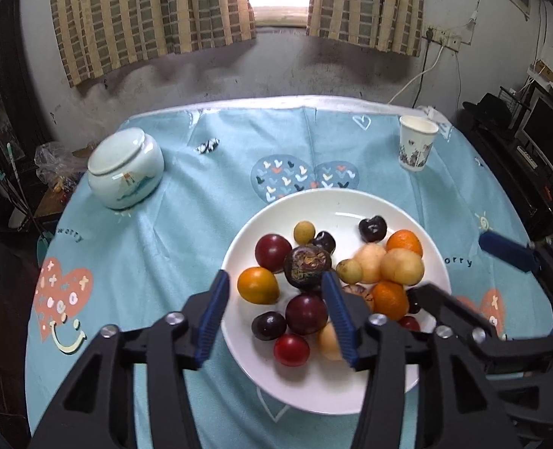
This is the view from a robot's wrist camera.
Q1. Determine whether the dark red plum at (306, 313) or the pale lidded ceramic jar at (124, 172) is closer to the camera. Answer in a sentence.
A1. Between the pale lidded ceramic jar at (124, 172) and the dark red plum at (306, 313), the nearer to the camera turns out to be the dark red plum.

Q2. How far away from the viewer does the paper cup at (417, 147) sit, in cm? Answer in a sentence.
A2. In this image, the depth of the paper cup at (417, 147) is roughly 31.8 cm.

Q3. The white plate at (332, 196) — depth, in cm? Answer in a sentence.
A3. In camera coordinates, the white plate at (332, 196) has a depth of 28.7 cm.

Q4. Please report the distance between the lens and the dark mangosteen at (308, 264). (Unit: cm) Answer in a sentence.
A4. The dark mangosteen at (308, 264) lies at roughly 21.0 cm from the camera.

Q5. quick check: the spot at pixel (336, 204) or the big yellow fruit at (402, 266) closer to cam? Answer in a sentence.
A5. Between the big yellow fruit at (402, 266) and the spot at pixel (336, 204), the nearer to the camera turns out to be the big yellow fruit at (402, 266).

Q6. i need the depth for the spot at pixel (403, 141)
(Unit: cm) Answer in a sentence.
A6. The z-distance from the camera to the spot at pixel (403, 141) is 33.5 cm.

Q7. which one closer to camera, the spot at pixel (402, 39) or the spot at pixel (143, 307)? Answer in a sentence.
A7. Measured from the camera, the closer of the spot at pixel (402, 39) and the spot at pixel (143, 307) is the spot at pixel (143, 307).

